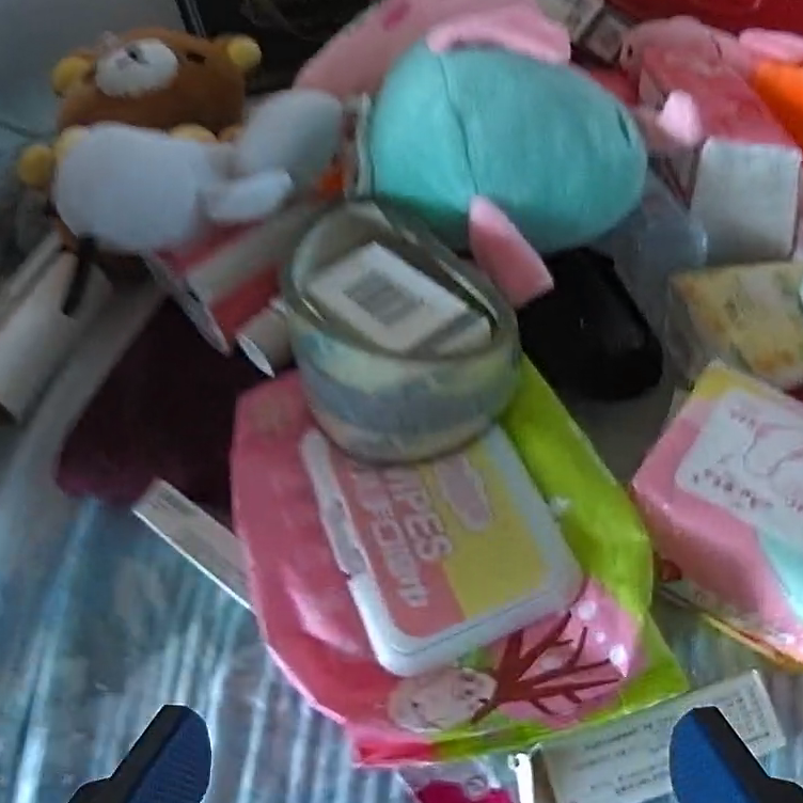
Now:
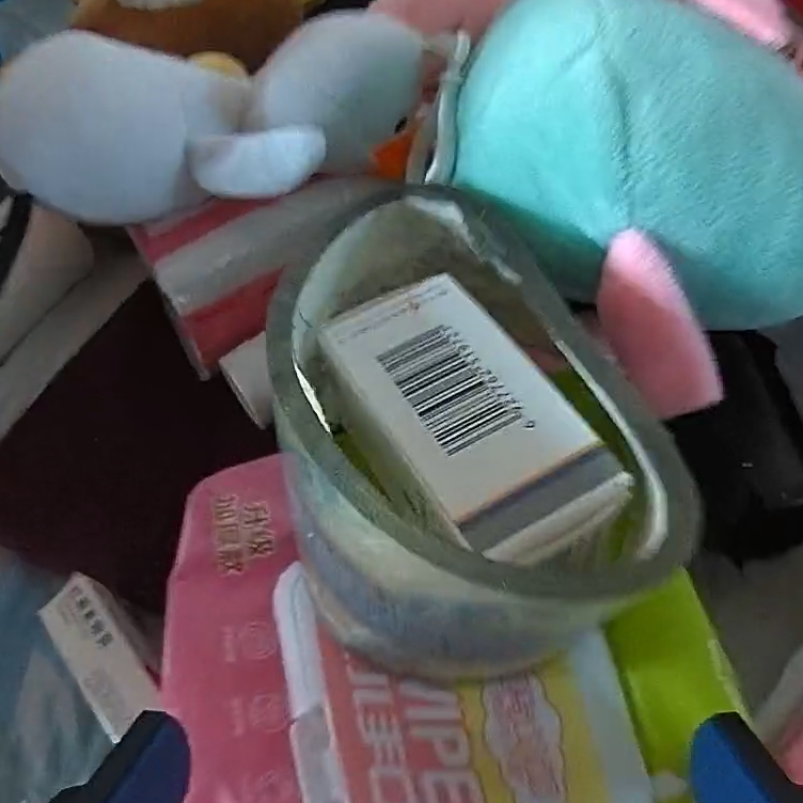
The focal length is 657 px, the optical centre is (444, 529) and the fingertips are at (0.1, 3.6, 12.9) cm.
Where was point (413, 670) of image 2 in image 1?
[389, 457]
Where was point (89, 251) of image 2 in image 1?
[110, 287]
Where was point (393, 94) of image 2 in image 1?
[327, 140]
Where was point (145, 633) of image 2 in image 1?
[211, 512]
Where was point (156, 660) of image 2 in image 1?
[225, 514]
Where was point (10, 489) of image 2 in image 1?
[85, 454]
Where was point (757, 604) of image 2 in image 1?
[630, 426]
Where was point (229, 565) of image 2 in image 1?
[268, 437]
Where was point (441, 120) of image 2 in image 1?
[360, 154]
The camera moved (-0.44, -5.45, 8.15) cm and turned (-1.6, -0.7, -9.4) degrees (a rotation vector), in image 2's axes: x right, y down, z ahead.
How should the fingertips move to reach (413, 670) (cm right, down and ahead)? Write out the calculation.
Same point in image 1: (389, 457)
Lens distortion: small
Without the rotation = (389, 457) rotated by (1.6, 0.7, 9.4) degrees = (411, 431)
Disparity in y = 431 - 670 = -239 px
Pixels from centre = 431 - 529 = -98 px
Depth = (focal length × move down - pixels from centre × move ahead) / disparity = (657 × (-5.45) - (-98) × 8.15) / (-239) = (-3580.65 - (-798.7)) / (-239) = -2781.95 / (-239) = 11.6 cm
Right of the camera = (x - centre x) × depth / focal length = (413 - 444) × 11.6 / 657 = -0.5 cm
Down from the camera = (y - centre y) × depth / focal length = (670 - 529) × 11.6 / 657 = 2.5 cm
Offset = (right, down, depth) - fingertips = (-0.5, 2.5, 11.6) - (0.1, 3.6, 12.9) = (-0.6, -1.1, -1.3) cm
Between the fingers? maybe
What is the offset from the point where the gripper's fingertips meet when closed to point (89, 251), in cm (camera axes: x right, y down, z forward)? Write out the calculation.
Same point in image 1: (110, 287)
Lens distortion: too large to triangulate
Depth by eye ≈ 24.3 cm
Right of the camera ≈ -15.8 cm
Down from the camera ≈ -12.4 cm
Offset = (right, down, depth) - fingertips = (-15.8, -12.4, 24.3) - (0.1, 3.6, 12.9) = (-15.9, -16.0, 11.4) cm
Between the fingers? no
